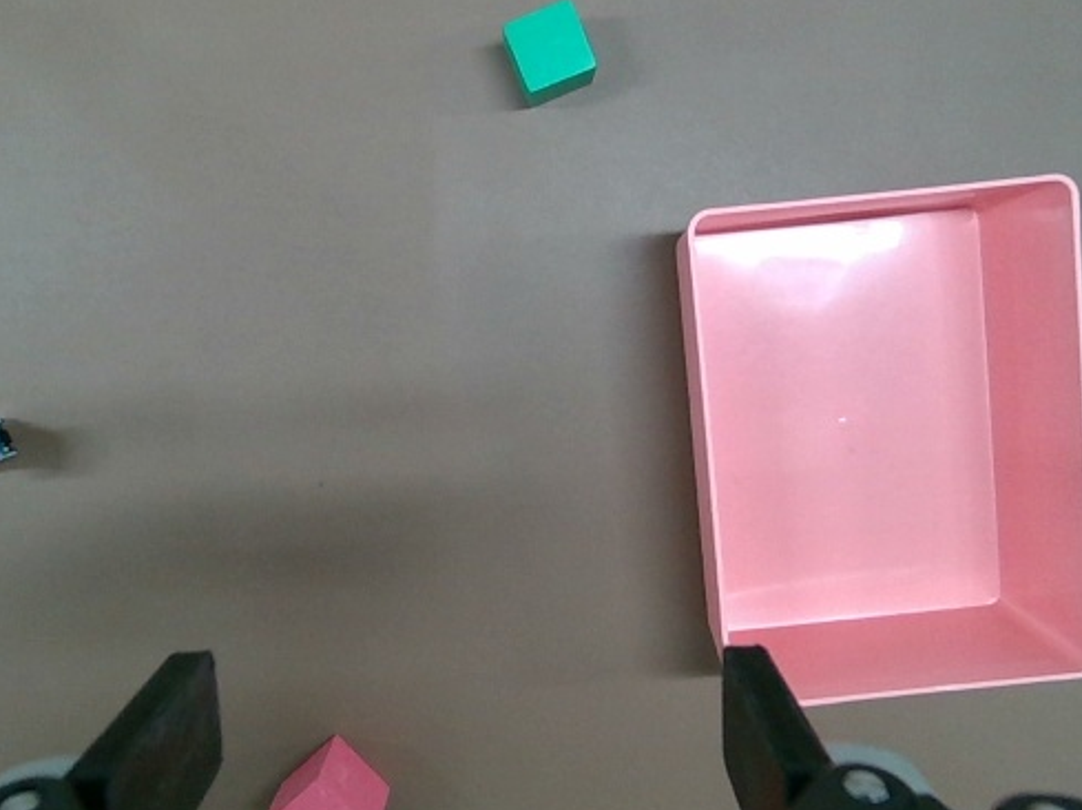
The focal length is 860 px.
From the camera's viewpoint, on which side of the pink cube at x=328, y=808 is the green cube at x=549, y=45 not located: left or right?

Left

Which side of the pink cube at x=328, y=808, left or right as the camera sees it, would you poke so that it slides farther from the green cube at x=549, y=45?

Right

